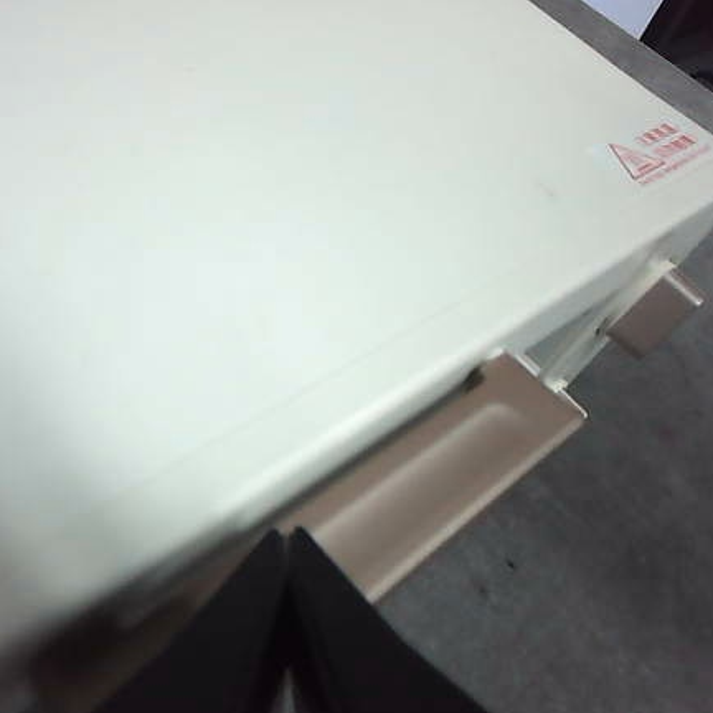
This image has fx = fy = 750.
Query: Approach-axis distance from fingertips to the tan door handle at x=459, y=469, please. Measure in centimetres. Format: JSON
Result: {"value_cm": 4.6}
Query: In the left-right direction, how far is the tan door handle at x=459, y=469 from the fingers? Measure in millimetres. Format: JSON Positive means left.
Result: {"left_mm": -38}
